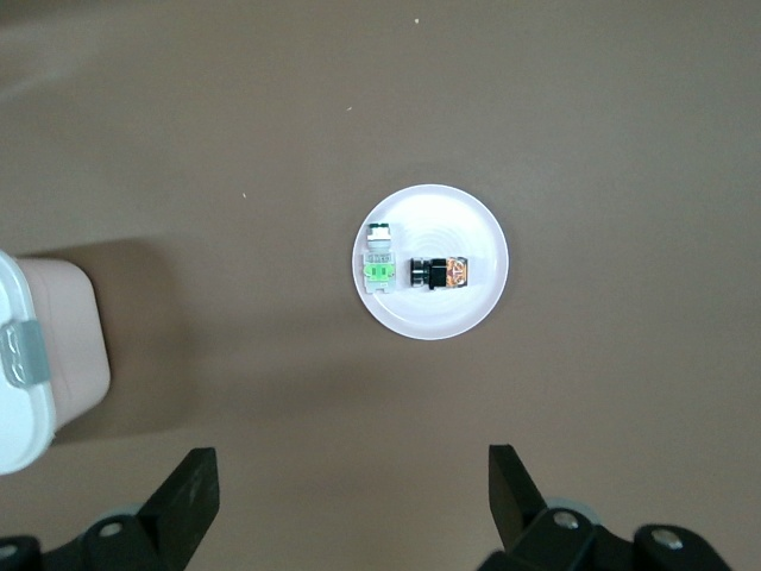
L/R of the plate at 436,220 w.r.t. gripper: right
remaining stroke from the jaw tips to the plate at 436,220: 40 centimetres
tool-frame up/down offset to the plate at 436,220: 9 centimetres up
